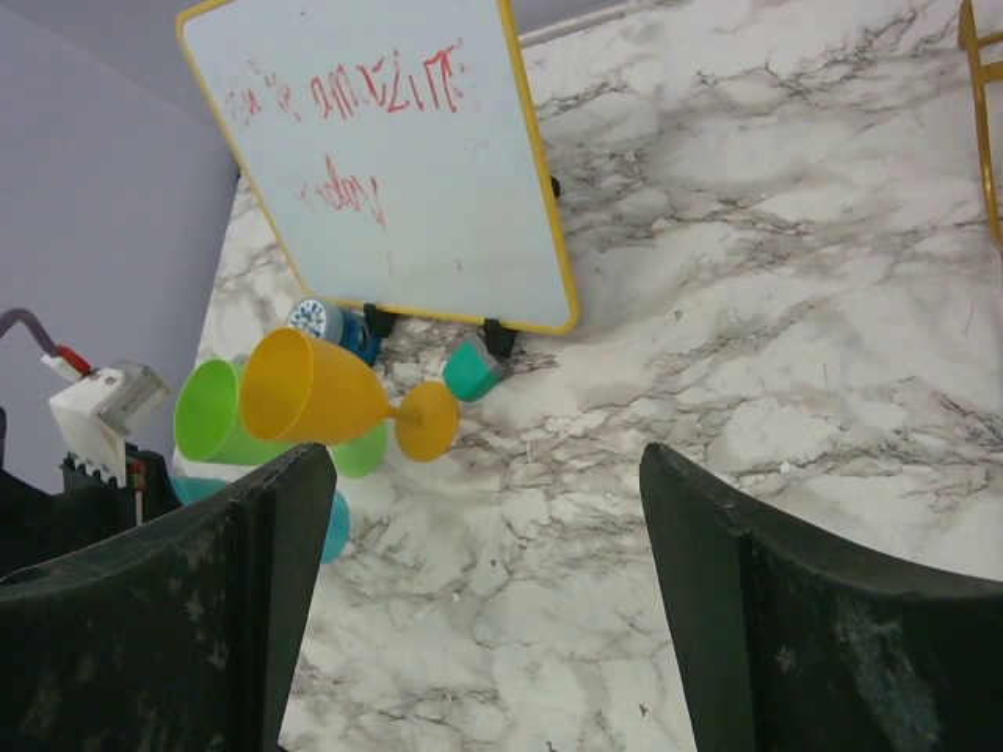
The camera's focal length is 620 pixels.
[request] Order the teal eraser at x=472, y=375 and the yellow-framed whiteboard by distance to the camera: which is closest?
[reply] yellow-framed whiteboard
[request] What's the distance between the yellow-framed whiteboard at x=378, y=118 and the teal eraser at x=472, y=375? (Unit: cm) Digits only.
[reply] 21
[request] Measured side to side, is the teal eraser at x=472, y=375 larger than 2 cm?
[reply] yes
